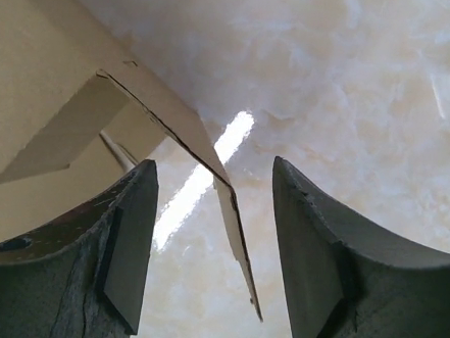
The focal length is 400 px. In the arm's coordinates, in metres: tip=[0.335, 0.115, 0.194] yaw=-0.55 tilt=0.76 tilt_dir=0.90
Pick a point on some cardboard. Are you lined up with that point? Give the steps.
Cardboard: pixel (8, 64)
Spot straight below the gripper: (192, 116)
Offset right in the image: about -0.071 m
Offset up in the image: about 0.037 m
Image right, in the arm's axes = (cos(yaw), sin(yaw)) = (cos(-0.55), sin(-0.55)) = (0.853, -0.523)
Image up, in the arm's axes = (-sin(yaw), cos(yaw)) = (0.523, 0.853)
Move = offset right * image right + offset up * image up = -0.071 * (0.853, -0.523) + 0.037 * (0.523, 0.853) = (-0.041, 0.069) m
New position = tip + move = (0.335, 0.115) + (-0.041, 0.069) = (0.294, 0.184) m
Distance to move = sqrt((-0.041)^2 + 0.069^2) = 0.080 m
Lined up (within 0.02 m)? 0.080 >= 0.02, so no
